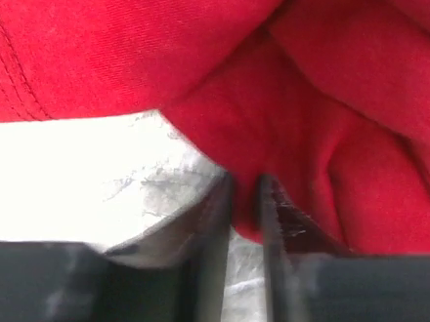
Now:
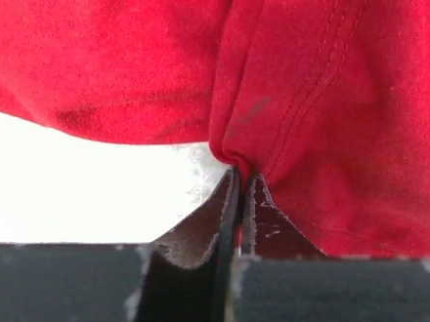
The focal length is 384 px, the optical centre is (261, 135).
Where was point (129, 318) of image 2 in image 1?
on the gripper
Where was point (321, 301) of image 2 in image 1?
on the gripper
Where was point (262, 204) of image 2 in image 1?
on the gripper
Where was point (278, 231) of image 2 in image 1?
on the gripper
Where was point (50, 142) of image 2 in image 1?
out of view
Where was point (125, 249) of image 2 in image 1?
on the gripper
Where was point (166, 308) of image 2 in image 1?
on the gripper
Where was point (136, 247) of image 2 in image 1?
on the gripper
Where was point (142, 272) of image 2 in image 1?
on the gripper
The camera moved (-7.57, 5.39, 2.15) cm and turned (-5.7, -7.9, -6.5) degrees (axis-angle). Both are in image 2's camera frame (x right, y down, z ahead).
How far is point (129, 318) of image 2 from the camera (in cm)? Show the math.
Same point in image 1: it moves with the camera, so can't triangulate
Depth ≈ 3.4 cm
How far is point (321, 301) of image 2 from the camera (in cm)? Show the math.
Same point in image 1: it moves with the camera, so can't triangulate
Depth ≈ 3.1 cm
